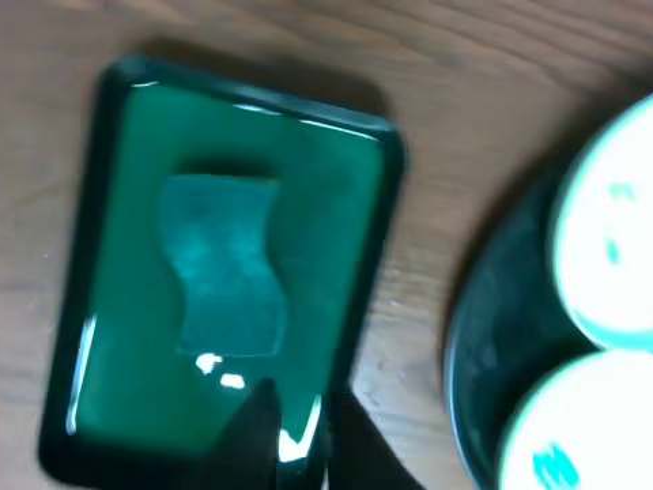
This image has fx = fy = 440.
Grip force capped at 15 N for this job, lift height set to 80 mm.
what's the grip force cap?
The grip force cap is 15 N.
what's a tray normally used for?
holding or carrying things
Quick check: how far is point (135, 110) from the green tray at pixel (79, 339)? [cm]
15.7
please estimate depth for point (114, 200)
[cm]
28.2
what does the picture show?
A wrist view over a wooden surface, with a wavy teal piece in a dark-rimmed green tray and two white round items on a dark round tray at the right.
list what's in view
green tray, wavy teal piece, dark round tray, two white round items, gripper tips, wood surface
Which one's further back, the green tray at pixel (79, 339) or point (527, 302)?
point (527, 302)
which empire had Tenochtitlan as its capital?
the Aztec Empire
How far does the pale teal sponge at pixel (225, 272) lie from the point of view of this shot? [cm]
27.7
